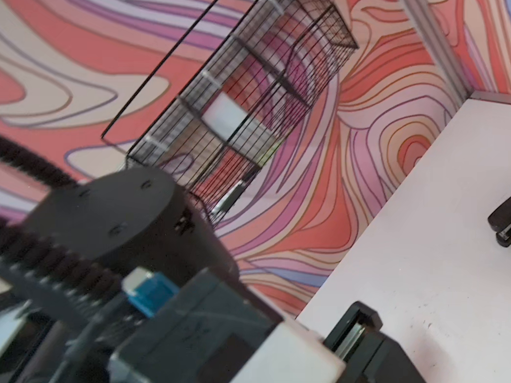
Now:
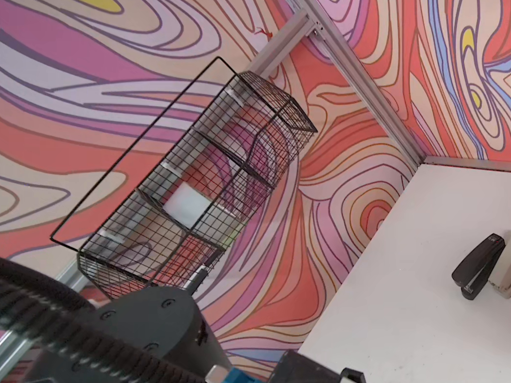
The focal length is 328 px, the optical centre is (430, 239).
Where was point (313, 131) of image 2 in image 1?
[353, 47]
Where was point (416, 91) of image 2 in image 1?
[470, 9]
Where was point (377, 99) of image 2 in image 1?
[426, 18]
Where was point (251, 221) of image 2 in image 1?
[288, 143]
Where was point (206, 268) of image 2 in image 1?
[243, 184]
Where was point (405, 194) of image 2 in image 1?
[446, 131]
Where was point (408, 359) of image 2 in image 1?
[435, 297]
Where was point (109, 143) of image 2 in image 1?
[151, 45]
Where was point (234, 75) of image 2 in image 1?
out of view
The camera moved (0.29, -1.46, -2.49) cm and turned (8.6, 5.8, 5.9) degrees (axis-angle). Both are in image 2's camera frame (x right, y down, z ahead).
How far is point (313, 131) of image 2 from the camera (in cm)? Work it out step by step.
Same point in image 1: (353, 47)
Lens distortion: small, but non-square pixels can throw off triangulation
Depth by eye ~ 56.6 cm
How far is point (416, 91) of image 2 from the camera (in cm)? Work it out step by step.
Same point in image 1: (470, 9)
Lens distortion: small, but non-square pixels can throw off triangulation
Depth by eye ~ 68.9 cm
